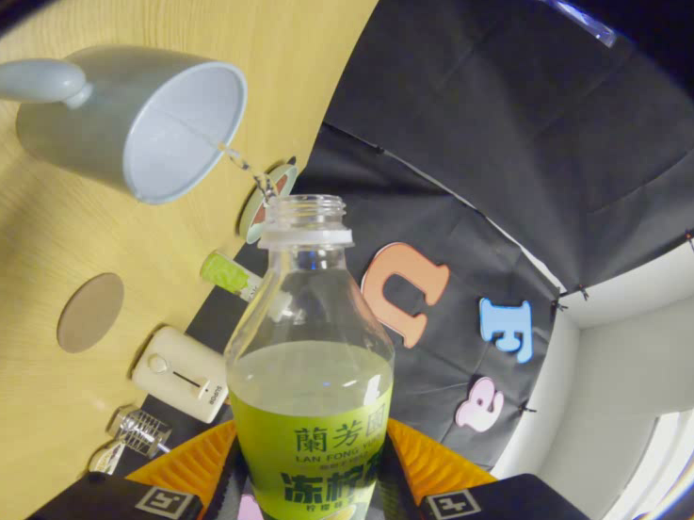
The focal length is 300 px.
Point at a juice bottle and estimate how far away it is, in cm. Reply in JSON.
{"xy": [310, 347], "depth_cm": 9.8}
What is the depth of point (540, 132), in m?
0.64
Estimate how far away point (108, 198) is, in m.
0.21
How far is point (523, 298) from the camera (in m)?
1.11
